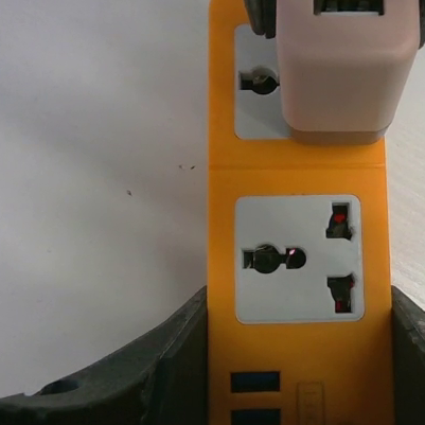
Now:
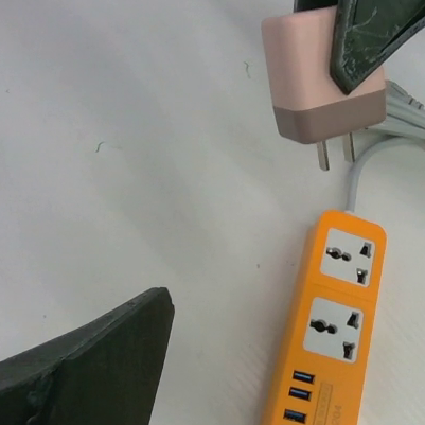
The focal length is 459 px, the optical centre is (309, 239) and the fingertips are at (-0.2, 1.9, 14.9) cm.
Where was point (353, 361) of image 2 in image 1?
[359, 316]
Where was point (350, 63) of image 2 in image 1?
out of view
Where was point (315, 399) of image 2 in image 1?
[291, 421]
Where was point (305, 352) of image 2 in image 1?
[248, 328]
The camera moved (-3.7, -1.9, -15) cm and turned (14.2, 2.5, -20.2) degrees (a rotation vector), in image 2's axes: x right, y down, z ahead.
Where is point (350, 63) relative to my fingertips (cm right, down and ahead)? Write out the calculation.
In image 1: out of view, so can't triangulate
Depth ≈ 15.9 cm
Right of the camera = (x - centre x) * depth / focal length = (350 - 309) * 15.9 / 459 = 1.4 cm
Down from the camera = (y - centre y) * depth / focal length = (63 - 239) * 15.9 / 459 = -6.1 cm
From the fingertips = (right, down, depth) - fingertips = (1.4, -6.1, 15.9) - (-0.2, 1.9, 14.9) = (1.6, -8.0, 1.0) cm
Is that point where the fingertips would close? no
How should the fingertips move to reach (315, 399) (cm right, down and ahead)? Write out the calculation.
In image 1: (291, 421)
Lens distortion: small
Corrected for the turn = (291, 421) rotated by (-14.2, -2.5, 20.2) degrees = (174, 544)
Disparity in y = 544 - 399 = 145 px
Pixels from centre = 544 - 239 = 305 px
Depth = (focal length * move down - pixels from centre * move ahead) / disparity = (459 * (-1.9) - 305 * (-15)) / 145 = (-872.1 - (-4575)) / 145 = 3702.9 / 145 = 25.5 cm
Right of the camera = (x - centre x) * depth / focal length = (315 - 309) * 25.5 / 459 = 0.3 cm
Down from the camera = (y - centre y) * depth / focal length = (399 - 239) * 25.5 / 459 = 8.9 cm
From the fingertips = (right, down, depth) - fingertips = (0.3, 8.9, 25.5) - (-0.2, 1.9, 14.9) = (0.5, 7.0, 10.6) cm
Is that point where the fingertips would close? no
